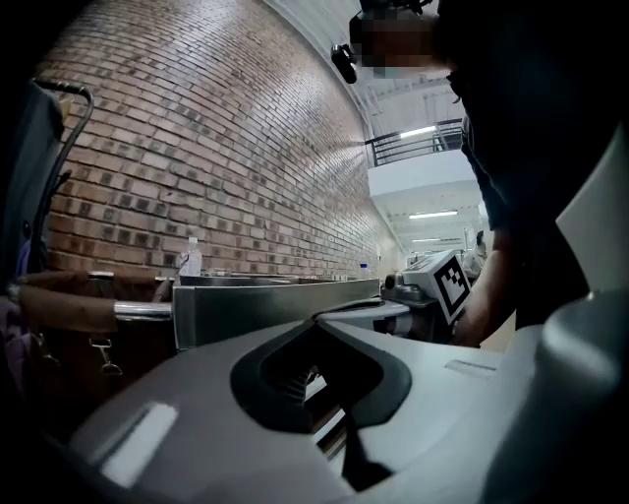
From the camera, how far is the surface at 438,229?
360.5 cm.
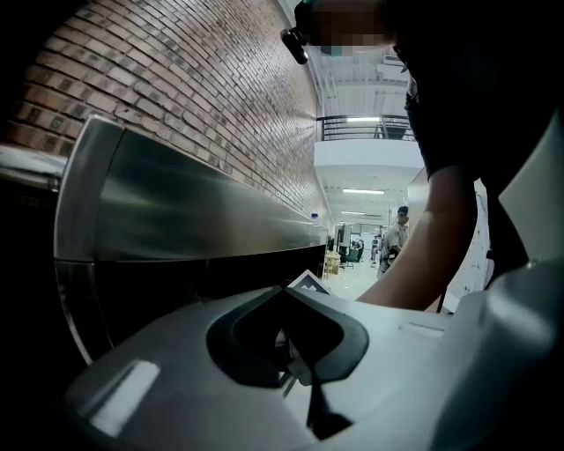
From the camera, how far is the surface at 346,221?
478.2 cm.
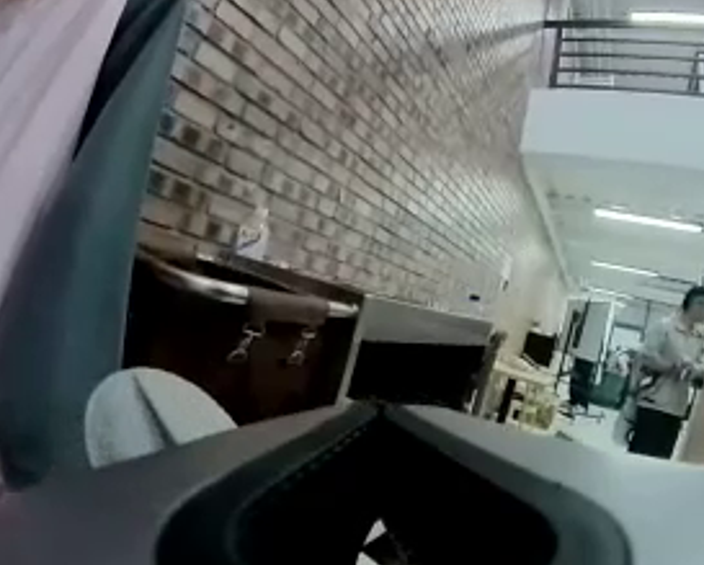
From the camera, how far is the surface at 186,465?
7.8 cm.
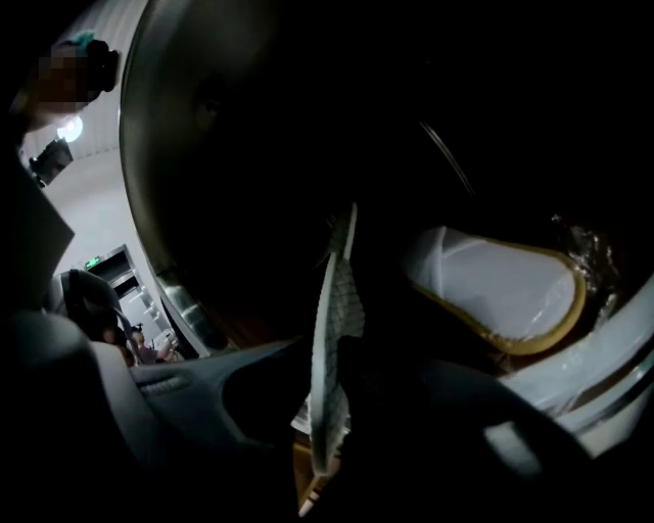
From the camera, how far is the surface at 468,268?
11.1 cm.
